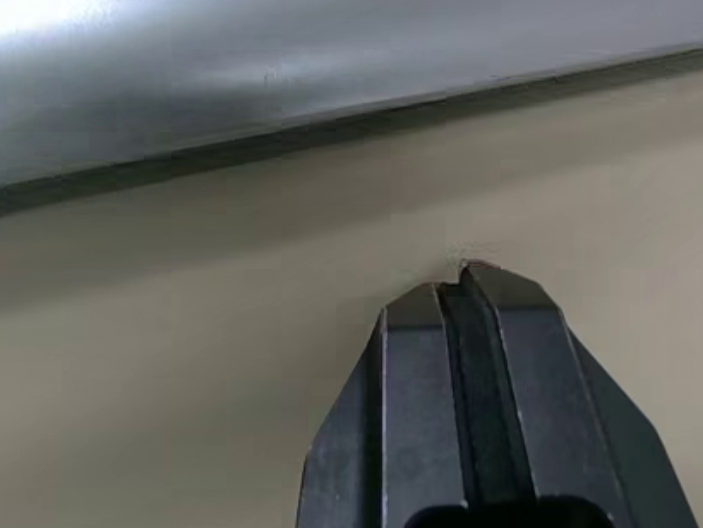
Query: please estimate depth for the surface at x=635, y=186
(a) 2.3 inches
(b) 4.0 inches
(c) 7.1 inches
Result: b
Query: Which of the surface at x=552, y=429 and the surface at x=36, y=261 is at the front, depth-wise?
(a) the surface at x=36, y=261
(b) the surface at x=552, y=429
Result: b
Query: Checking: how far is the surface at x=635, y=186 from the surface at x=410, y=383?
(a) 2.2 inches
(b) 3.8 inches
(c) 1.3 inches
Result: a
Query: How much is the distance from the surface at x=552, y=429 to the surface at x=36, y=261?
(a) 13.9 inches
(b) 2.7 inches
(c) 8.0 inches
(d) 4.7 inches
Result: b
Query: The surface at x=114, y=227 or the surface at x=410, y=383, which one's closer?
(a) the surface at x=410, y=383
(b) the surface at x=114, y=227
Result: a
